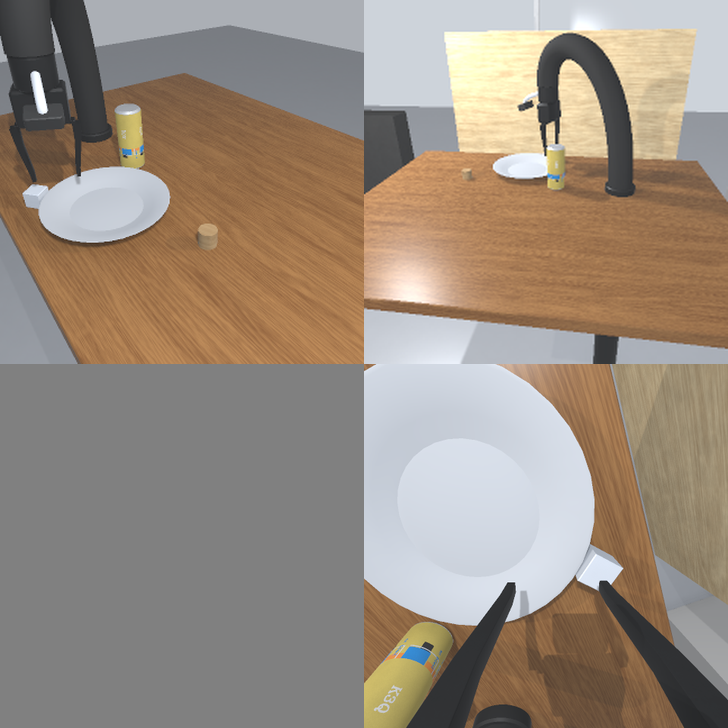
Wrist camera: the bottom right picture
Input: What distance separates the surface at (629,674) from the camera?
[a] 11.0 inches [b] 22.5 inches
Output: [a] 11.0 inches
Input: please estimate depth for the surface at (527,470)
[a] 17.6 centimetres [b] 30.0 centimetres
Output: [a] 17.6 centimetres
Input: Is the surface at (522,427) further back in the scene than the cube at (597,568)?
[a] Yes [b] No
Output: [b] No
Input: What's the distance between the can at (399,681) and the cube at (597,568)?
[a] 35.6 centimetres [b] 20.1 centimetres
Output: [b] 20.1 centimetres
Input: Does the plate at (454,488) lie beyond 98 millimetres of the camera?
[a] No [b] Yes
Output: [b] Yes
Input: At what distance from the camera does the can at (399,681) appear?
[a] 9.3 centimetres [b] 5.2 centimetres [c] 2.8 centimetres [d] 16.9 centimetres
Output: [d] 16.9 centimetres
